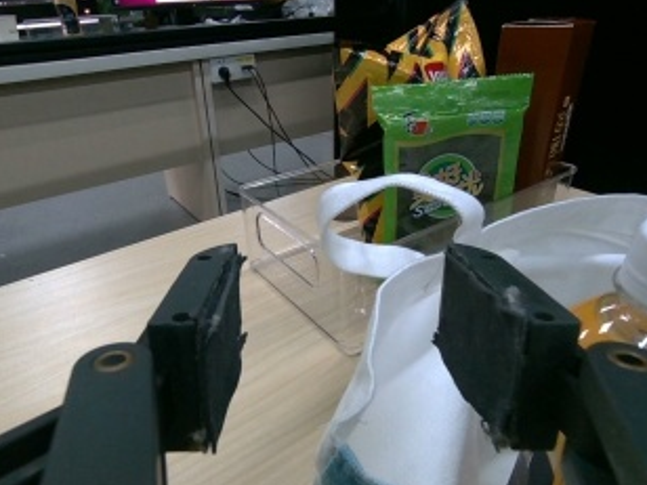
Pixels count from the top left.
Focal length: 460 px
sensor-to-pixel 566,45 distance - 328mm.
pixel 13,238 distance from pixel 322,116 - 1355mm.
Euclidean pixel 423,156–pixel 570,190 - 306mm.
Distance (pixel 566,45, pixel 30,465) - 381mm.
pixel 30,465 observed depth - 60mm.
